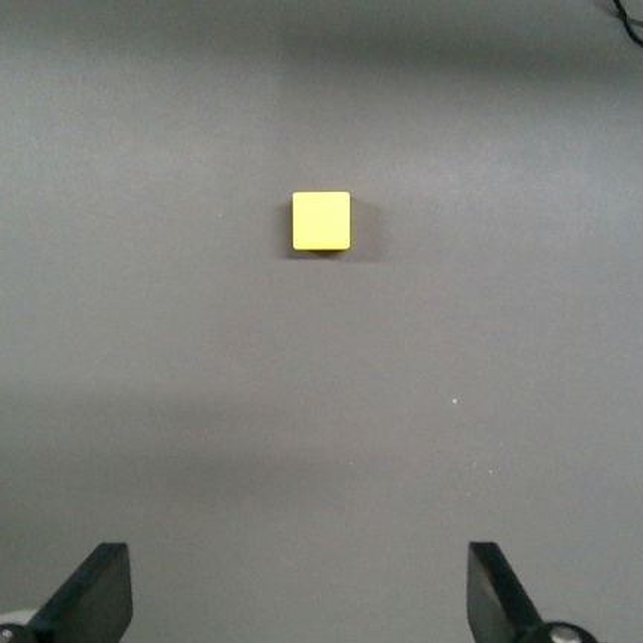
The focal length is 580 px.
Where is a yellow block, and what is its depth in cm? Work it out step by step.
Position in the image: (319, 212)
Edges: (321, 192), (321, 250)
Size in the image = 250 − 192 = 58 px
Real size ≈ 5.0 cm
Distance = focal length × real size ÷ size in the image = 580 × 5.0 ÷ 58 = 50.0 cm
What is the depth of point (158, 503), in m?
0.63
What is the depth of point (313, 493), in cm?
61.6
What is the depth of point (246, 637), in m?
0.65
